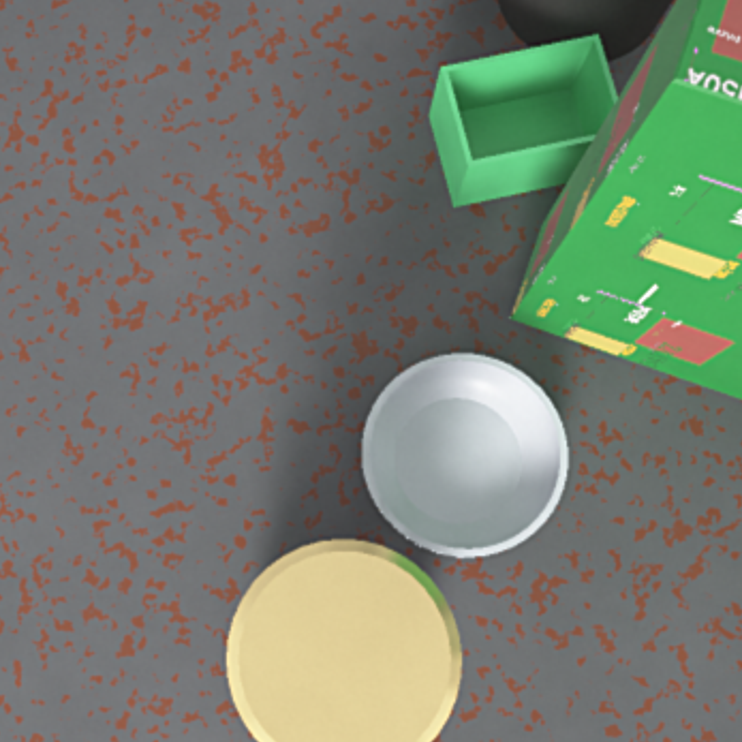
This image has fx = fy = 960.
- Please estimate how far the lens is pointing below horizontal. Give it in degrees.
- 75°.
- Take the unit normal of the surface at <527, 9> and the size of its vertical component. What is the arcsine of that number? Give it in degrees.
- 2°.
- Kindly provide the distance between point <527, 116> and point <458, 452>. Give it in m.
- 0.164m.
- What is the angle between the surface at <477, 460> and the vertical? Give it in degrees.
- 90°.
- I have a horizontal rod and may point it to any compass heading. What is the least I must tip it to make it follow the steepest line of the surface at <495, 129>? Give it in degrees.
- 0°.
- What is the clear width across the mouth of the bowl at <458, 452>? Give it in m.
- 0.080m.
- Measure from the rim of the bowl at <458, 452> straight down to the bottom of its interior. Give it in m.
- 0.018m.
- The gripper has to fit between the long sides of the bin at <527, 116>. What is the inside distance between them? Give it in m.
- 0.042m.
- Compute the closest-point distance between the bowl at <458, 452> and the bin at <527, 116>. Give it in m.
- 0.076m.
